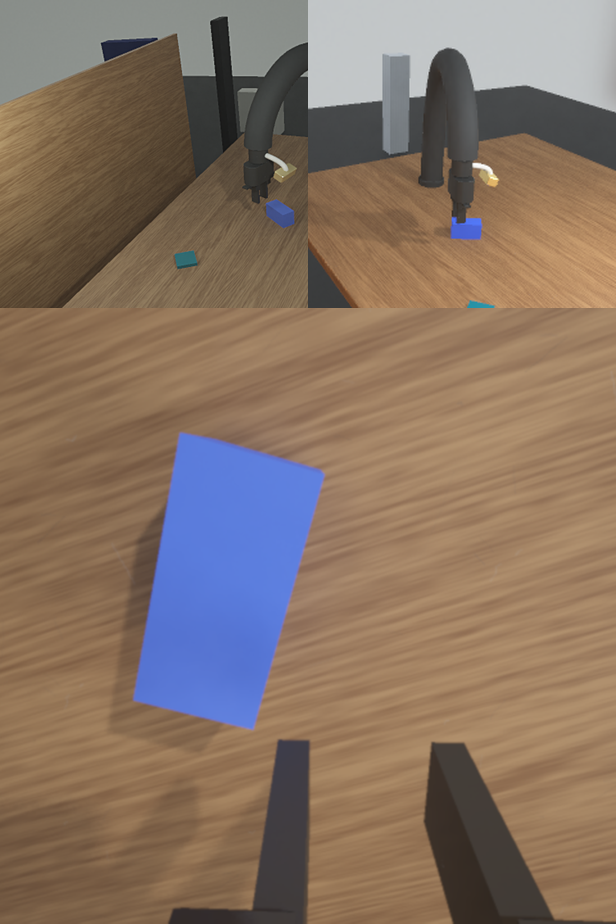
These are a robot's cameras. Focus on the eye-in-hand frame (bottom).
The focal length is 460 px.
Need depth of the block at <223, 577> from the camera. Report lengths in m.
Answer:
Around 0.131m
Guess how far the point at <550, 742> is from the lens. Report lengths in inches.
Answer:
Around 8.0in
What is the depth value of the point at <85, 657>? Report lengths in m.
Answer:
Around 0.189m
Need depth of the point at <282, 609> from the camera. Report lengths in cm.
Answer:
Around 13.4cm
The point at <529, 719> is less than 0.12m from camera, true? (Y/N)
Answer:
N
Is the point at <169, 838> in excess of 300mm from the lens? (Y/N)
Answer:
N
